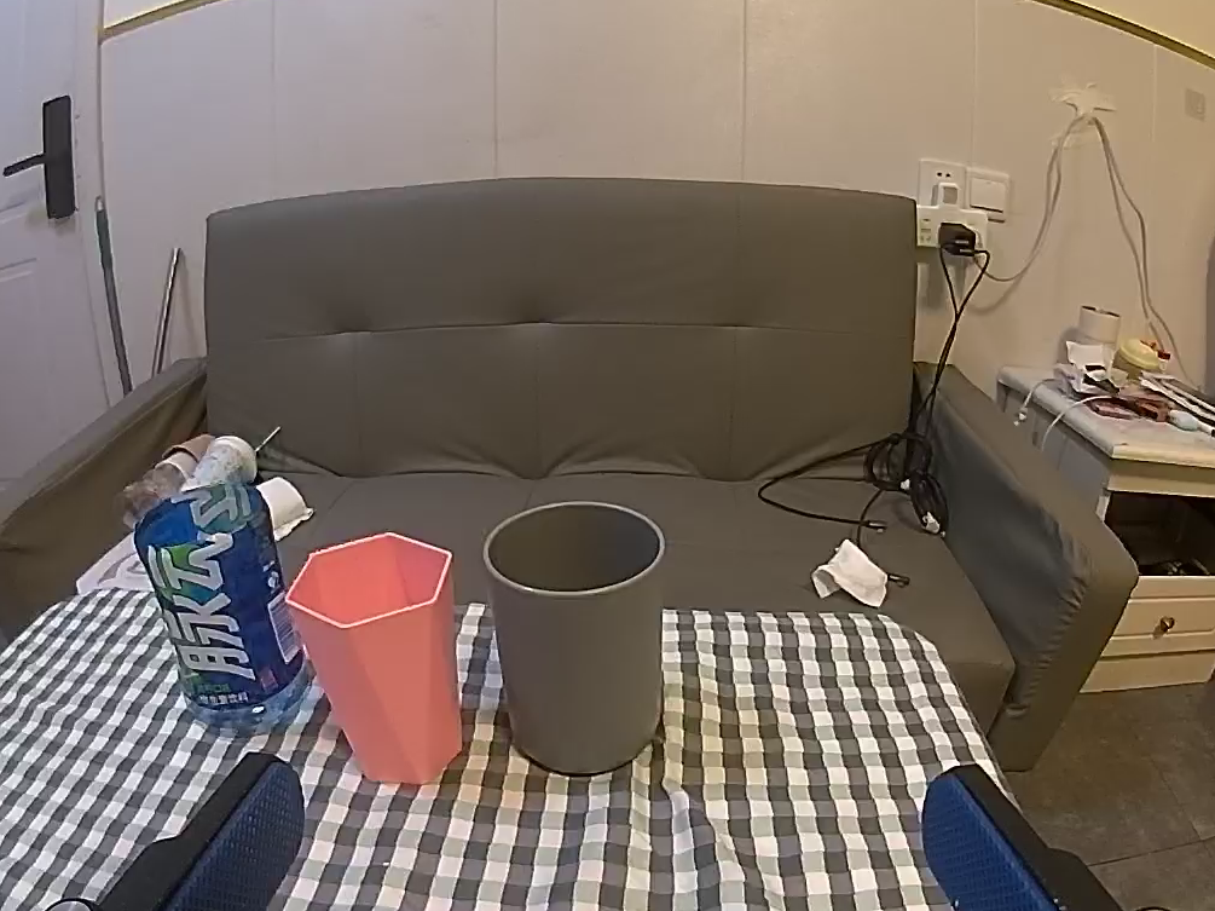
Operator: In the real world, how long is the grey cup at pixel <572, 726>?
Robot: Roughly 4.6 in.
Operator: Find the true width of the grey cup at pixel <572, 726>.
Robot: Roughly 2.5 in.
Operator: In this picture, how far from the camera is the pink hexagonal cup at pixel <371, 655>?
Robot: Roughly 10.4 in.
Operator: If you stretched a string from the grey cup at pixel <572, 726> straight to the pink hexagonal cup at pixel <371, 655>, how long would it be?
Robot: Roughly 3.4 in.
